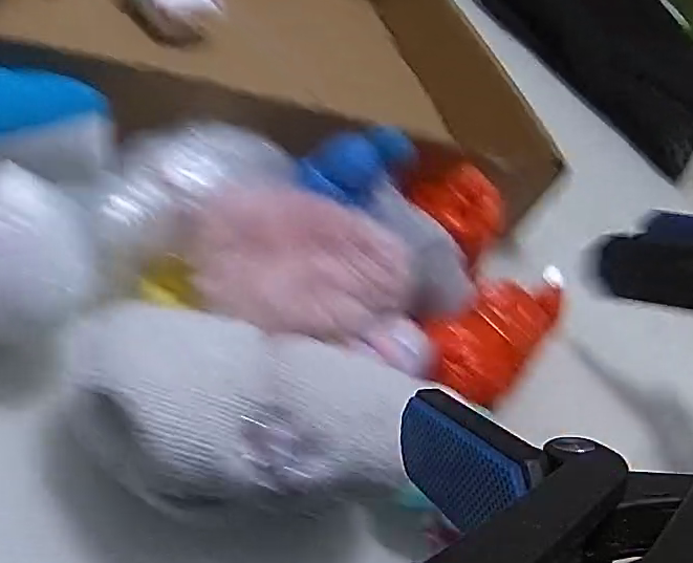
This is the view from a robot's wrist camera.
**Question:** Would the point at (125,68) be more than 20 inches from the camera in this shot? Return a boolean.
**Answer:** False

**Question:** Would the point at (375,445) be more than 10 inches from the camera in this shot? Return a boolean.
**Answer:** False

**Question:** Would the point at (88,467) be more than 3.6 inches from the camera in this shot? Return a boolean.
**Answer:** True

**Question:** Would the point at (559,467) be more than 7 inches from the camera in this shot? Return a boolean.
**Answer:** False

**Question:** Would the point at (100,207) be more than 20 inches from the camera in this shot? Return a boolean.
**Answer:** False

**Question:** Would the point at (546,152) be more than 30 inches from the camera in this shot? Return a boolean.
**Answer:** False

